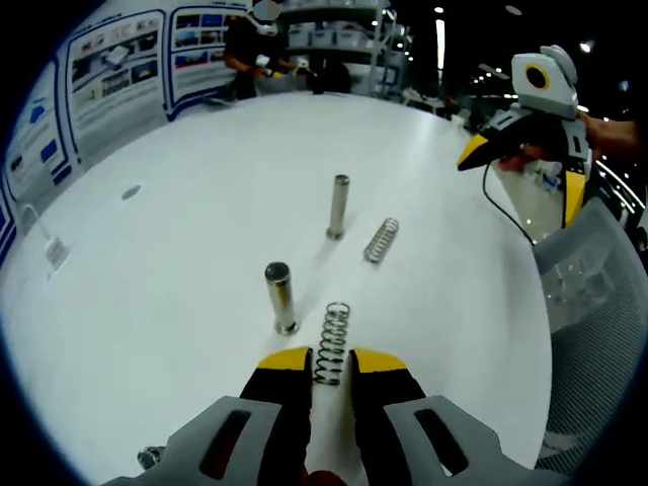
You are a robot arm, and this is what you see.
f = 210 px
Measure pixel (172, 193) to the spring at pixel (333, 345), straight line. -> Approximately 271 millimeters.
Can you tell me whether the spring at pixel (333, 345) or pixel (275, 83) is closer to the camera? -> It's the spring at pixel (333, 345).
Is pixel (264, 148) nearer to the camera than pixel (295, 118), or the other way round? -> Pretty sure it's pixel (264, 148).
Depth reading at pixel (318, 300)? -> Roughly 148 millimeters from the viewpoint.
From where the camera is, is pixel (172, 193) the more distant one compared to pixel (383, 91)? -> no
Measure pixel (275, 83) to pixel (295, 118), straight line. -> Roughly 940 millimeters.
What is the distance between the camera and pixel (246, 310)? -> The camera is 136 millimeters from pixel (246, 310).
